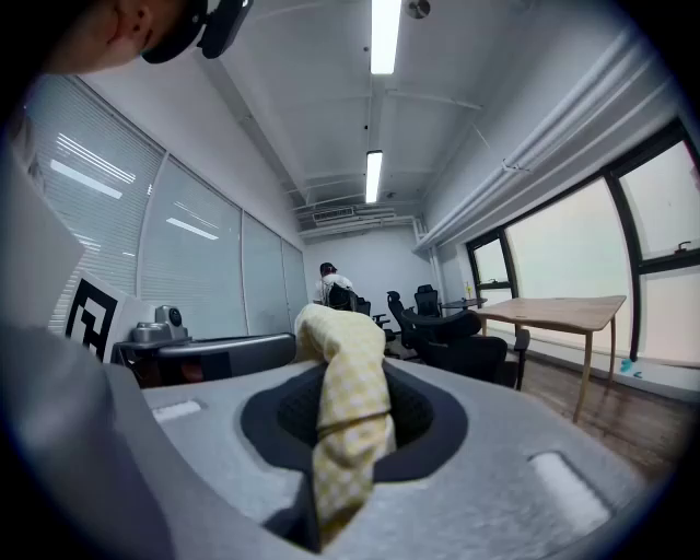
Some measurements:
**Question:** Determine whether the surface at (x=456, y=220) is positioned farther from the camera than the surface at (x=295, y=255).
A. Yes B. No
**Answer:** B.

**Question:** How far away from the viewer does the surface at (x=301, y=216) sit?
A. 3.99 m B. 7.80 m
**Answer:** A.

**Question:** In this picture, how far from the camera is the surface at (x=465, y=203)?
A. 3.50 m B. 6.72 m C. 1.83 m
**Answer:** C.

